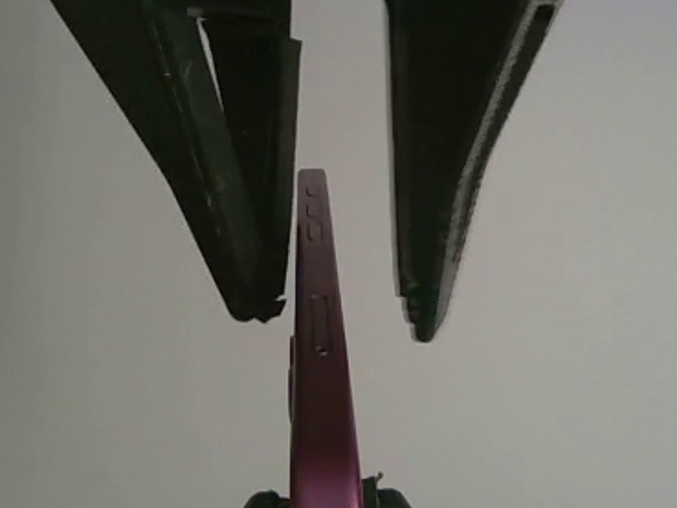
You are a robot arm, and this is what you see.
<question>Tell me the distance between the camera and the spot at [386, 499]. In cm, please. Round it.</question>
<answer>I'd estimate 8 cm.</answer>
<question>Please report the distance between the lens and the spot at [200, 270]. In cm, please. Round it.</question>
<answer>I'd estimate 53 cm.</answer>
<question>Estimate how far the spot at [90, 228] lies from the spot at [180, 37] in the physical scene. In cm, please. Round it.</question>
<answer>Looks like 44 cm.</answer>
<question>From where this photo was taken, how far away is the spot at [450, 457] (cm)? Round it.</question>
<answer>Looks like 53 cm.</answer>
